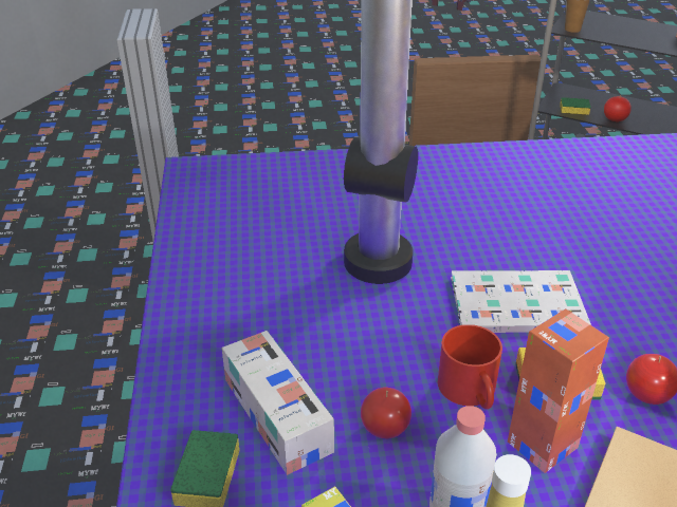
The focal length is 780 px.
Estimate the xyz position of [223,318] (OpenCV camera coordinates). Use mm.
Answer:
(-181, 103, 1235)

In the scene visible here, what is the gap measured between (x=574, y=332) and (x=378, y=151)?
1.391ft

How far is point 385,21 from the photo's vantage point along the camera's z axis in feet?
3.44

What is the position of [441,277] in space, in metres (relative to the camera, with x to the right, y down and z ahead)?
(0.176, 0.041, 1.316)

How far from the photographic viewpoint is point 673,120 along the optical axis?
2.48 meters

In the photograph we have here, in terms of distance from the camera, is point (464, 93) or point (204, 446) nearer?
point (204, 446)

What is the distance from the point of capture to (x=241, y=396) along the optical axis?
107.3 cm

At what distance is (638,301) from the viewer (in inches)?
49.73

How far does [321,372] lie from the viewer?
1.14m

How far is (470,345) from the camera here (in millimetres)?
1125

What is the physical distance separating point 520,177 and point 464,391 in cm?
64.6

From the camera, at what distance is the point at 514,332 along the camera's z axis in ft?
3.95

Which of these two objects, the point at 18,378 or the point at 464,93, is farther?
the point at 464,93

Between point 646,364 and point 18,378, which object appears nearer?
point 646,364

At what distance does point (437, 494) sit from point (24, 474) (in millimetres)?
1507

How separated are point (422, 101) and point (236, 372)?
198.8cm

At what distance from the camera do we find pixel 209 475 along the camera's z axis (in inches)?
37.64
